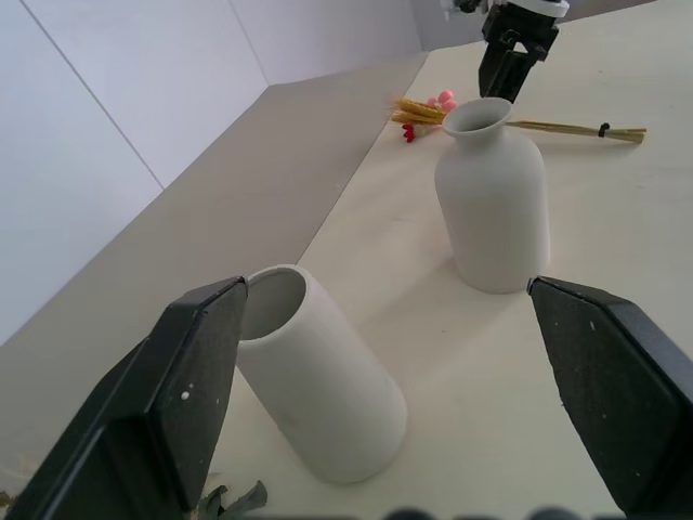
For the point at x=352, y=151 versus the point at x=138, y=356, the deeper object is the point at x=352, y=151.
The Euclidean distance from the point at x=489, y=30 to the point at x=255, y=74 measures 686 mm.
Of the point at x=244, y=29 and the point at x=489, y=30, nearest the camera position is the point at x=489, y=30.
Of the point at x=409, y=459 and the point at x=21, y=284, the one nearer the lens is the point at x=409, y=459.
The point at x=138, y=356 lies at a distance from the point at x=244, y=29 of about 1049 mm.
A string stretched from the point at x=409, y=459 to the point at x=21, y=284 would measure 592 mm.
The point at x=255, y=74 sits 982 mm from the camera.
